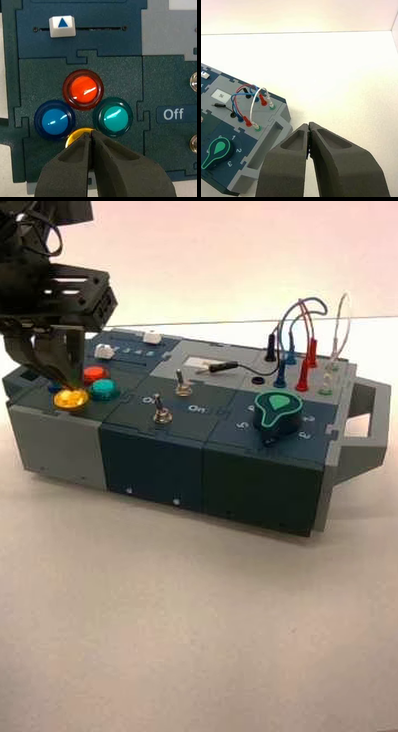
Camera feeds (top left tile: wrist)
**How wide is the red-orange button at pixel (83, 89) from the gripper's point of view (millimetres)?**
I'd estimate 32 millimetres.

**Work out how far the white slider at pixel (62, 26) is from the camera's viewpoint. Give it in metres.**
I'd say 0.135 metres.

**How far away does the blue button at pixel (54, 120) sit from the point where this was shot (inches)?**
It's about 5.7 inches away.

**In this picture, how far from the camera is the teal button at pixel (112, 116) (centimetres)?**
It's roughly 14.9 centimetres from the lens.

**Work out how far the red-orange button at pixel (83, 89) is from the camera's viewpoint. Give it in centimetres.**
Its depth is about 14.5 centimetres.

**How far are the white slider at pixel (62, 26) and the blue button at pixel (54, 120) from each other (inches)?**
Roughly 2.7 inches.

